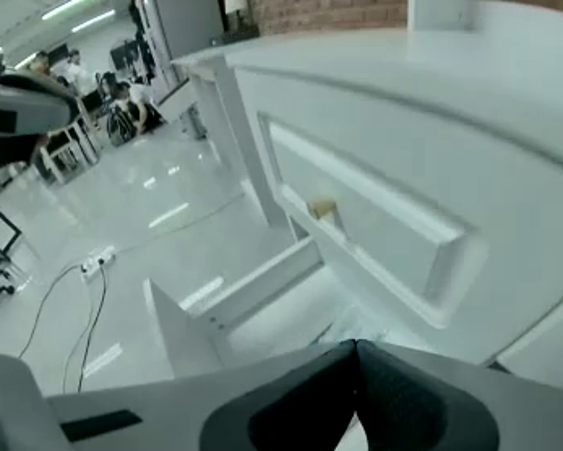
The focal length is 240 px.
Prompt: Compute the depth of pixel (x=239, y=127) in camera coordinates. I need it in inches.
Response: It's 35.3 inches away.

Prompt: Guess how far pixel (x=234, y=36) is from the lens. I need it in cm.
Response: 122.0 centimeters from the camera.

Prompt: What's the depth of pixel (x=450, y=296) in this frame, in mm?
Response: The depth is 151 millimeters.

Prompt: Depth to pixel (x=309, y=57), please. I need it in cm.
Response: Roughly 16.7 centimeters.

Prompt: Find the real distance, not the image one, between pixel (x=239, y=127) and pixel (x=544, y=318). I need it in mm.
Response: Estimated: 966 millimeters.

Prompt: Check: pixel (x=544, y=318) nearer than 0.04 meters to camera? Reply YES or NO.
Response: NO.

